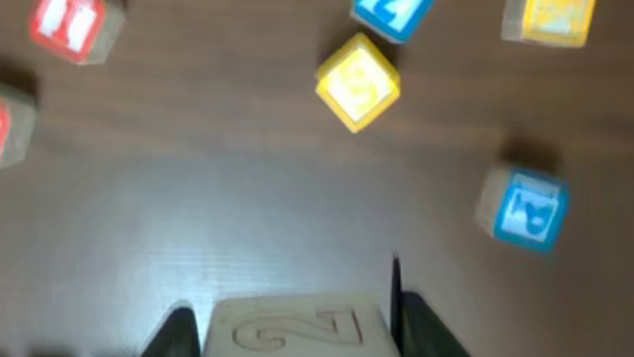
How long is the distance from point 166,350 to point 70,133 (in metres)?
0.26

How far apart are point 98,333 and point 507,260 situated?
0.24m

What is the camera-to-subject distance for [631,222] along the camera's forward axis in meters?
0.32

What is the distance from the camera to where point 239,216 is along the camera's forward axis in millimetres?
313

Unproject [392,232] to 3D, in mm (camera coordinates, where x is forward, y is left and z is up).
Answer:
(317, -41, -29)

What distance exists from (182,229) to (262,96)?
8.7 centimetres

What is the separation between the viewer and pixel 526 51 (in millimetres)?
295

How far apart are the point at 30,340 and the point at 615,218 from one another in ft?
1.11

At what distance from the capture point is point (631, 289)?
0.33 meters

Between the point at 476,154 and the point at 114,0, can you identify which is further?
the point at 476,154

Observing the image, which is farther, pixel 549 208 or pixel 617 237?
pixel 617 237

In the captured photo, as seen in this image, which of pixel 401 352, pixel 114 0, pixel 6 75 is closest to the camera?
pixel 401 352

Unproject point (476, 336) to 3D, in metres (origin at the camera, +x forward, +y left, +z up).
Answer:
(0.332, -0.089, -0.089)

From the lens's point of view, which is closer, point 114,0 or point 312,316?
point 312,316

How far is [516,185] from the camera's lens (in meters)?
0.28

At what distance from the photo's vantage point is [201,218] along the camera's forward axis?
1.027 ft

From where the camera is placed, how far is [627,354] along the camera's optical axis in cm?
33.5

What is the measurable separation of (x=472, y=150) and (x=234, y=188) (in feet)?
0.43

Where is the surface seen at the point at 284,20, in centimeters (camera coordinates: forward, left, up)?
(28.9, 1.7, 8.3)

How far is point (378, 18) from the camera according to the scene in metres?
0.26

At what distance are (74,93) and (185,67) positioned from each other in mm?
63

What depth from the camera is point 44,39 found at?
0.851 ft

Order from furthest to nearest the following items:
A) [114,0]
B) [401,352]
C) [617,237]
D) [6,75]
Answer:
[617,237] > [6,75] > [114,0] > [401,352]
